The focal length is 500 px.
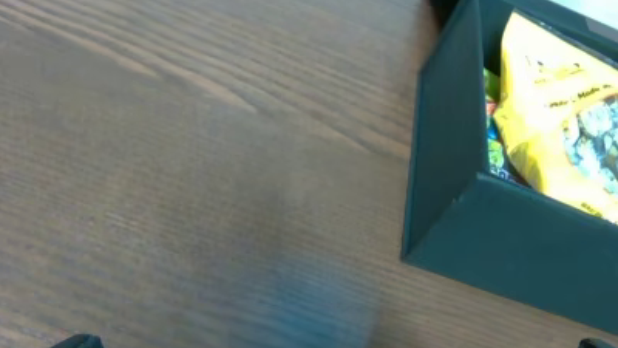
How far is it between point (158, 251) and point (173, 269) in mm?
12

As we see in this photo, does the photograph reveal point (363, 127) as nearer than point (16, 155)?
No

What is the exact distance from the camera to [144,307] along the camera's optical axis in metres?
0.21

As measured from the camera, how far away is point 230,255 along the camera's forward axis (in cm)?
24.1

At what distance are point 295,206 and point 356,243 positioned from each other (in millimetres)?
38

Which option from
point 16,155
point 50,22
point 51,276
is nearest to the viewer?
point 51,276

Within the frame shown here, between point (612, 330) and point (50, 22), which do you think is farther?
point (50, 22)

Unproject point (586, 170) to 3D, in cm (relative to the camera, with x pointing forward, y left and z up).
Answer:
(29.4, -16.8, 0.2)

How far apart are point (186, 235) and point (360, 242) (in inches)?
3.57

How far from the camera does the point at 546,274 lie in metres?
0.25

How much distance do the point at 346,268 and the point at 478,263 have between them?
68mm

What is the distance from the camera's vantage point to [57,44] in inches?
11.63

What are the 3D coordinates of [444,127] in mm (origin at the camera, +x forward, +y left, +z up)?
(284, -77, 26)

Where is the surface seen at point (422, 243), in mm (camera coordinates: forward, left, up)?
(253, -58, -36)

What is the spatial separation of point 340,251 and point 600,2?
0.52 metres

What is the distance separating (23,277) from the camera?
0.21 meters

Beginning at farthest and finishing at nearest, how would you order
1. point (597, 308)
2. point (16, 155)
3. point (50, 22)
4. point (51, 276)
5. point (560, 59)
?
point (560, 59), point (50, 22), point (597, 308), point (16, 155), point (51, 276)

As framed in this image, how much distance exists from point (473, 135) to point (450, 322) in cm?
9.6

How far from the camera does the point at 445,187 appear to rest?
0.24 metres

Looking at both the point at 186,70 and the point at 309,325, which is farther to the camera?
the point at 186,70

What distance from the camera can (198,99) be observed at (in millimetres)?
300

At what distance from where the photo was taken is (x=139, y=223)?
0.24m

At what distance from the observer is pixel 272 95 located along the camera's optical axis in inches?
12.69
